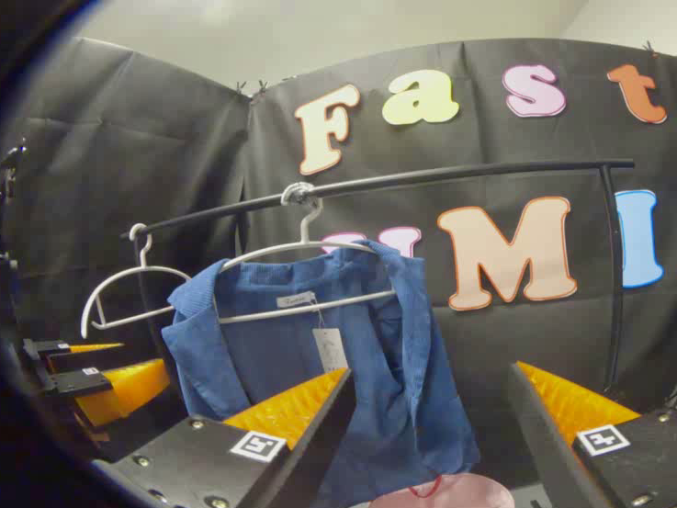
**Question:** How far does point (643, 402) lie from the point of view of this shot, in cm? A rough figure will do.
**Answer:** Looks like 41 centimeters.

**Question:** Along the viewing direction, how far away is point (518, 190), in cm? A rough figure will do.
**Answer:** It's 63 centimeters away.

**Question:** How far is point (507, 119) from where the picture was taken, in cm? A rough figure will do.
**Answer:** Roughly 66 centimeters from the viewpoint.

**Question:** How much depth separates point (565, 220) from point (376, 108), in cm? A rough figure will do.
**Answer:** Approximately 28 centimeters.

